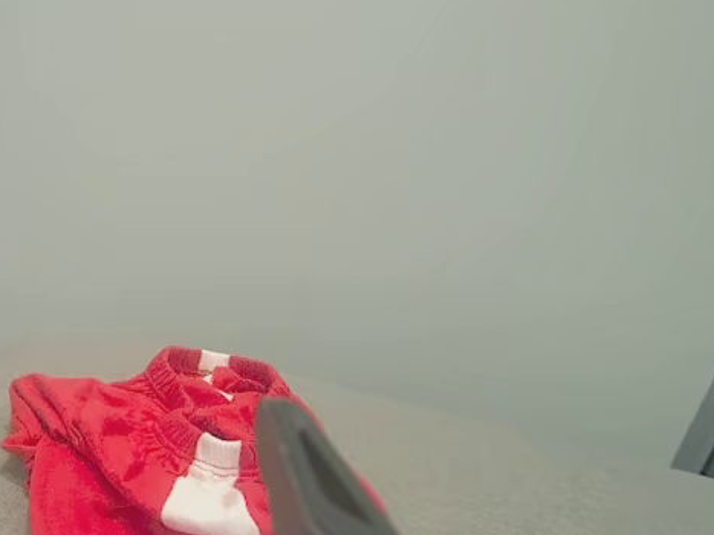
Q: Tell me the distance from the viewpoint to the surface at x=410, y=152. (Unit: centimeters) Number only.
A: 79.2
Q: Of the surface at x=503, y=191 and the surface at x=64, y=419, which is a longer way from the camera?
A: surface at x=503, y=191
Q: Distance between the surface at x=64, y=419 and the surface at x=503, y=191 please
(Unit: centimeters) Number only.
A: 55.1
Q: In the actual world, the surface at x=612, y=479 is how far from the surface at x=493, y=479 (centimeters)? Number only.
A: 8.3
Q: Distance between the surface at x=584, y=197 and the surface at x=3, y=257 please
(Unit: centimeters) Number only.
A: 61.6
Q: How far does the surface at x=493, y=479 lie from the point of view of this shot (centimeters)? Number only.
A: 45.4
